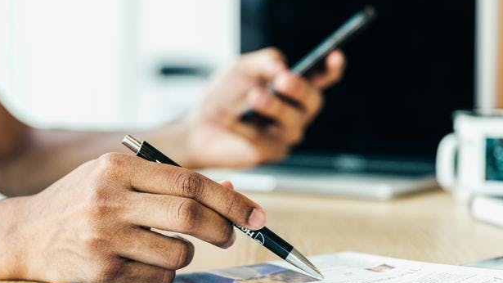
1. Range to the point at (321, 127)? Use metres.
1.419
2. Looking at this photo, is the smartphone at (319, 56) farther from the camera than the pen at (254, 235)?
yes
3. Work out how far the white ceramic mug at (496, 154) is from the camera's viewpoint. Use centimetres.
114.0
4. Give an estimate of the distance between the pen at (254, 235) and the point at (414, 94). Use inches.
21.9
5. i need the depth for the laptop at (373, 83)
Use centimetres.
138.5
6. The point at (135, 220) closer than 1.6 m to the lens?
yes
